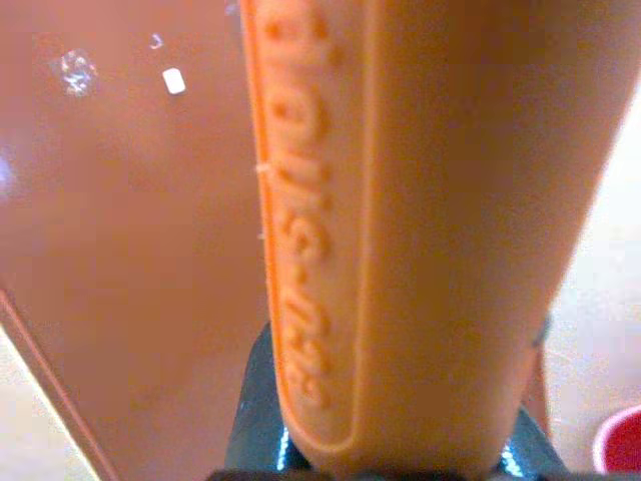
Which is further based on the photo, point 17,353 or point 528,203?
point 17,353

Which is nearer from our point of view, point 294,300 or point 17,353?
point 294,300

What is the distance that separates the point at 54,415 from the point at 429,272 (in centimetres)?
96.4

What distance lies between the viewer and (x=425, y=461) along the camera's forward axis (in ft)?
0.219

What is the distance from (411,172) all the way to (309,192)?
0.015m

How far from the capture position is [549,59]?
0.143 feet

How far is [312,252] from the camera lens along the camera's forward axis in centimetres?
6.0

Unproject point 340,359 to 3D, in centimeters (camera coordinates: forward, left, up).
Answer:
(6.5, -0.2, -1.9)

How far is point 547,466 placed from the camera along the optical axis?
0.061 m

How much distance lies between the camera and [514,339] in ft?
0.191

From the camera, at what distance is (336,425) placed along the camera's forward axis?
67 millimetres

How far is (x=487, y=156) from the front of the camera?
0.047 meters

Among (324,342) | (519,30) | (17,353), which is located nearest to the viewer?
(519,30)

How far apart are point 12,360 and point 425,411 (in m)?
0.921

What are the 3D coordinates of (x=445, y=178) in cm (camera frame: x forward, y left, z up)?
(4.9, -1.4, 0.7)

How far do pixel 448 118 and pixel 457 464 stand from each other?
5.5 cm

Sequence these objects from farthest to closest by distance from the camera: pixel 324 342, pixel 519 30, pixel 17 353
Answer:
pixel 17 353
pixel 324 342
pixel 519 30

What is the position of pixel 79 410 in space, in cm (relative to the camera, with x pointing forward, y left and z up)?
(79.0, 47.7, -33.3)

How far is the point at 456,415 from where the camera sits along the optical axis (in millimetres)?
63

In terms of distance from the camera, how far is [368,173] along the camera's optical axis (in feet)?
0.170

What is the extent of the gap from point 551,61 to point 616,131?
0.017 meters
